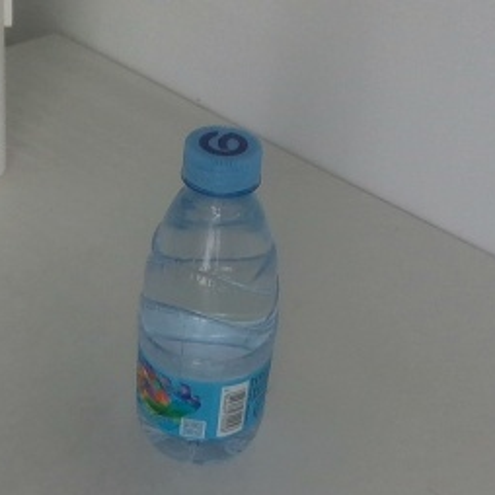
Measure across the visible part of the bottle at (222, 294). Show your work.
Real span ~ 5.8 cm
Edge pixels: (143, 292), (276, 296)
Span in the image = sqrt((276 - 143)**2 + (296 - 292)**2) = 133 px
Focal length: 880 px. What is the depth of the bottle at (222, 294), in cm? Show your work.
Distance from the camera = focal length * real span / span in the image = 880 * 5.8 / 133 = 38.4 cm
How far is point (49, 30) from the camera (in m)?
0.799
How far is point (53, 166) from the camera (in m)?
0.642
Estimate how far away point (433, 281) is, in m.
0.574
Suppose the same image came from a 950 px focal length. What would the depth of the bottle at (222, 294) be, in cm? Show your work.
Distance from the camera = focal length * real span / span in the image = 950 * 5.8 / 133 = 41.4 cm
